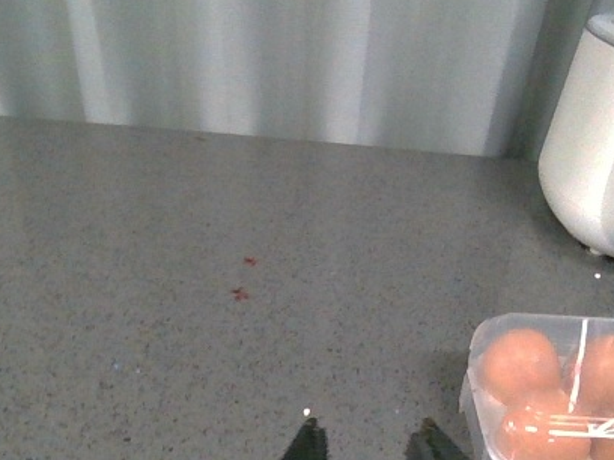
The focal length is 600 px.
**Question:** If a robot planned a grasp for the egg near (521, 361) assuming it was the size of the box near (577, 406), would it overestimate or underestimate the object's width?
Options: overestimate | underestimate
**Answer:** overestimate

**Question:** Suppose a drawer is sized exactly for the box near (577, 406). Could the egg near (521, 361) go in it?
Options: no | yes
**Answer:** yes

